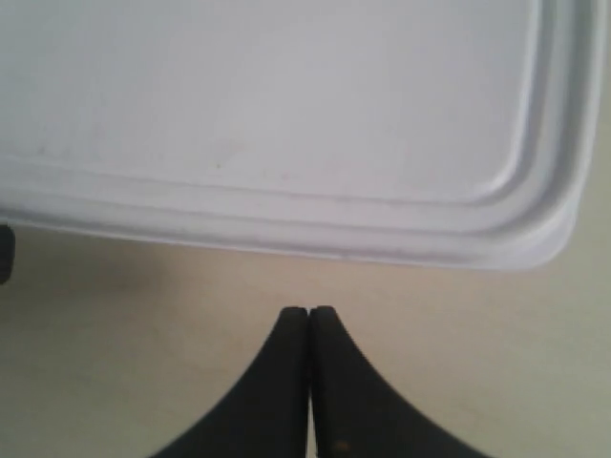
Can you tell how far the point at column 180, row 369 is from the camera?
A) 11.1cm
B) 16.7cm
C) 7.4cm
B
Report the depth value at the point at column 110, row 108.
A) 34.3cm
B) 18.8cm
B
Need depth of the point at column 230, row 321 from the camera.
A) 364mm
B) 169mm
B
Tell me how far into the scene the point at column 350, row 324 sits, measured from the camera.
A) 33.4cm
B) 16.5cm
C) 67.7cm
B
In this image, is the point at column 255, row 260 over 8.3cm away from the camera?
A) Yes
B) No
A
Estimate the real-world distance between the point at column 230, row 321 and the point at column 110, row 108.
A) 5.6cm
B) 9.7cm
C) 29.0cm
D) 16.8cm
B
